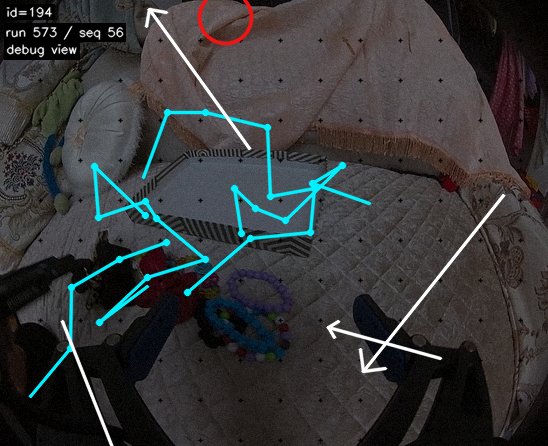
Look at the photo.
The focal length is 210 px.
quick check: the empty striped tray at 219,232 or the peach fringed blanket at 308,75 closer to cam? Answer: the empty striped tray
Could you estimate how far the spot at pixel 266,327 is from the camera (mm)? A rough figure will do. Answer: 195mm
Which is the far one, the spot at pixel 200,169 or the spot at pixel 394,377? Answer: the spot at pixel 200,169
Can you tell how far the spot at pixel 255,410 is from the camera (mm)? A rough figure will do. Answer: 136mm
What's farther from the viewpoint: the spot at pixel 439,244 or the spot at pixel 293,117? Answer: the spot at pixel 293,117
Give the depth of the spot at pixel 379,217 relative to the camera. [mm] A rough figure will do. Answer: 300mm
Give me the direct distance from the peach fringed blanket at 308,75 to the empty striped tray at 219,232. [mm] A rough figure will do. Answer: 355mm
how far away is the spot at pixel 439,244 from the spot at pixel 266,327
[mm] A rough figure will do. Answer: 288mm
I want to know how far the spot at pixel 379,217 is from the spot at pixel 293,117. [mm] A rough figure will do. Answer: 257mm
